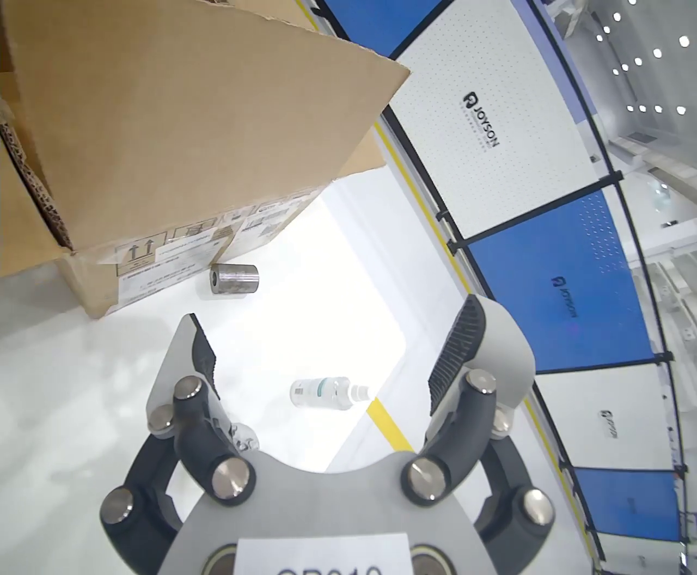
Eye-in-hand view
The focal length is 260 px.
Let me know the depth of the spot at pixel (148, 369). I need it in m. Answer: 0.27 m
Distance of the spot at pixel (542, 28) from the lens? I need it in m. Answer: 1.33 m
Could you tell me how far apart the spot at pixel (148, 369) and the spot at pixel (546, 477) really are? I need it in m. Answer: 3.28 m
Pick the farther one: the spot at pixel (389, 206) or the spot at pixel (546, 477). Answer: The spot at pixel (546, 477)
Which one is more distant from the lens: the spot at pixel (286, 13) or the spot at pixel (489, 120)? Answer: The spot at pixel (489, 120)
